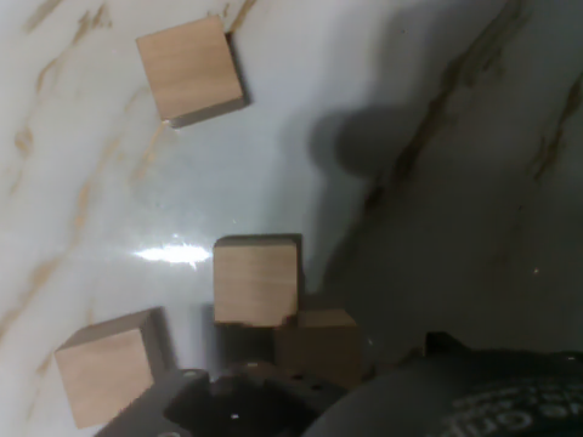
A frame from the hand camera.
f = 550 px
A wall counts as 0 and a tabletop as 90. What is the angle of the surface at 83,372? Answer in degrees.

87

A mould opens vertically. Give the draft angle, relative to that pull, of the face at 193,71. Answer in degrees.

88

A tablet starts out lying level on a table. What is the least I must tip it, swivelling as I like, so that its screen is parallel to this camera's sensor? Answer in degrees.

5

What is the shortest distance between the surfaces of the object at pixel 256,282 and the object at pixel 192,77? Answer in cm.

4.4

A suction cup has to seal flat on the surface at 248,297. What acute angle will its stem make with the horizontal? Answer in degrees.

86

